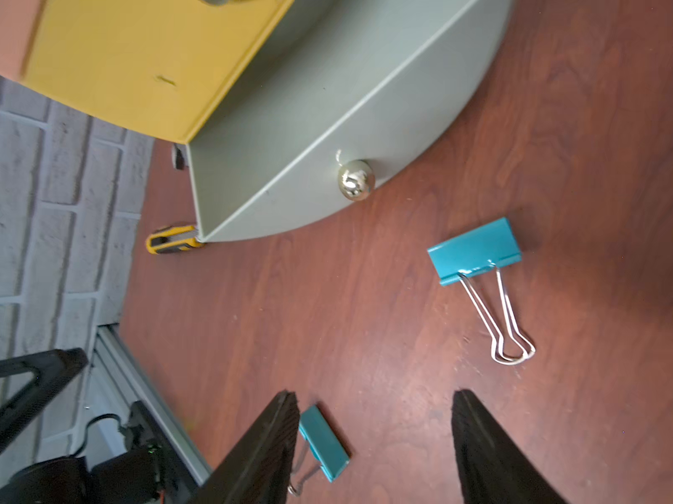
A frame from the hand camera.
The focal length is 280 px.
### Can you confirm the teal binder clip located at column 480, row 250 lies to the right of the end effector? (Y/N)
Y

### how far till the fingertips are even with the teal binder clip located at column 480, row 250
Roughly 0.092 metres.

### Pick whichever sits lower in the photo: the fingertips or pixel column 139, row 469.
Pixel column 139, row 469.

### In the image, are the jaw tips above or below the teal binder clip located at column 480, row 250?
Below.

